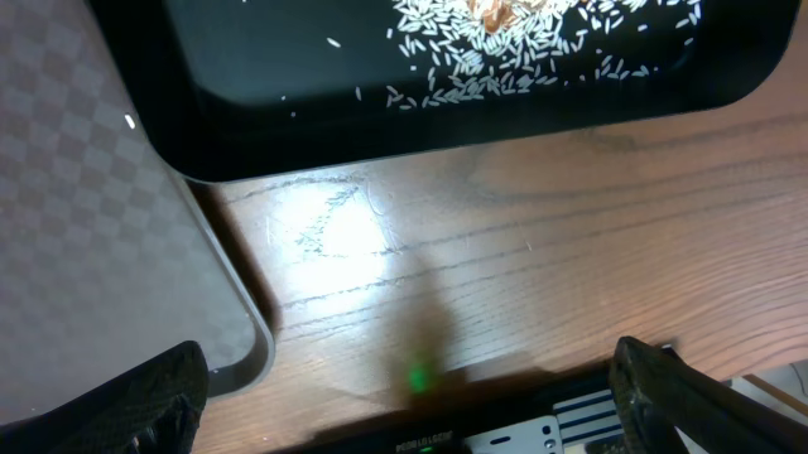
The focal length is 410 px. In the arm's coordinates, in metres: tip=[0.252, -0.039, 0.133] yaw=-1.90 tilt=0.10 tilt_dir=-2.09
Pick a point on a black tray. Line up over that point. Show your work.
Black tray: at (215, 56)
Going straight down, the gripper lands at: (374, 173)
Offset right in the image ≈ -0.074 m
Offset up in the image ≈ 0.060 m
Image right, in the arm's axes = (cos(yaw), sin(yaw)) = (cos(-1.90), sin(-1.90)) = (-0.323, -0.946)
Image up, in the arm's axes = (-sin(yaw), cos(yaw)) = (0.946, -0.323)
Move = offset right · image right + offset up · image up = -0.074 · (-0.323, -0.946) + 0.060 · (0.946, -0.323) = (0.081, 0.051) m
Target = tip + move = (0.252, -0.039) + (0.081, 0.051) = (0.333, 0.012) m
Distance to move = √(0.081² + 0.051²) = 0.096 m
Lined up before moving (within 0.02 m)? 0.096 ≥ 0.02, so no
